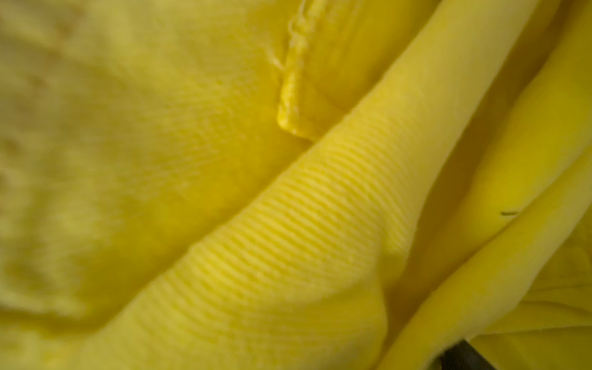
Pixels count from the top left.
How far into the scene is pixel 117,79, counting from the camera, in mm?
approximately 55 mm
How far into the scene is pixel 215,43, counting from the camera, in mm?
approximately 57 mm
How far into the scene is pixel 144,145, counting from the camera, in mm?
approximately 55 mm
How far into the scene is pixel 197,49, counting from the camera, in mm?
approximately 57 mm
